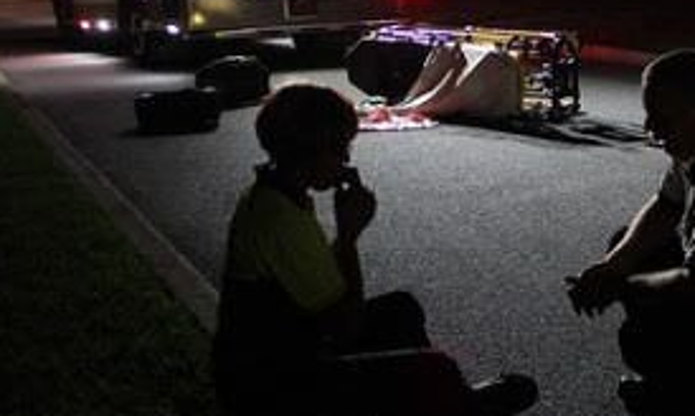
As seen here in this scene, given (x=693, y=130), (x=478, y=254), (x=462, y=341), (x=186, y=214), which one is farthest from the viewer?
(x=186, y=214)

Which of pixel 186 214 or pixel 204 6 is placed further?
pixel 204 6

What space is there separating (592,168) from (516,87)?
2527 mm

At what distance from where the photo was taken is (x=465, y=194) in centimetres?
869

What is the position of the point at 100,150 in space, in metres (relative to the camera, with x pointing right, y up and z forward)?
(-2.03, 0.47, 11.17)

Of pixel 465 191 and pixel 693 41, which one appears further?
pixel 693 41

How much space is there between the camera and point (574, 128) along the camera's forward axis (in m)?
11.3

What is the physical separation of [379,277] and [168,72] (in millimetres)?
11229

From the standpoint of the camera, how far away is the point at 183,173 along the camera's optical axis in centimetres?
987

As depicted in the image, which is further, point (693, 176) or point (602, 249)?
point (602, 249)

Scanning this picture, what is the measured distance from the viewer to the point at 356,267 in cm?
368

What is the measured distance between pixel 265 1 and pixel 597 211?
372 inches

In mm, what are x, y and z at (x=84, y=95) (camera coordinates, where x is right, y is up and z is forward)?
(-2938, 1271, 15200)

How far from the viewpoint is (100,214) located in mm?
8017

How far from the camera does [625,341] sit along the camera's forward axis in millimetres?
4294

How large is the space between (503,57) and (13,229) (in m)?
5.46

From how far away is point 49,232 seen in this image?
24.6 ft

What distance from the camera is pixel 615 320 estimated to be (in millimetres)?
5785

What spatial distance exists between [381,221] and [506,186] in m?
1.27

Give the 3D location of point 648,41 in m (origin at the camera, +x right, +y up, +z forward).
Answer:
(4.24, 2.34, 18.62)

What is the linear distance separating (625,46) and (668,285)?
14.7 m

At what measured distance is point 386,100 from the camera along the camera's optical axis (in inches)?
528

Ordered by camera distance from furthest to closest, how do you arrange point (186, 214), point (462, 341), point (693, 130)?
point (186, 214), point (462, 341), point (693, 130)
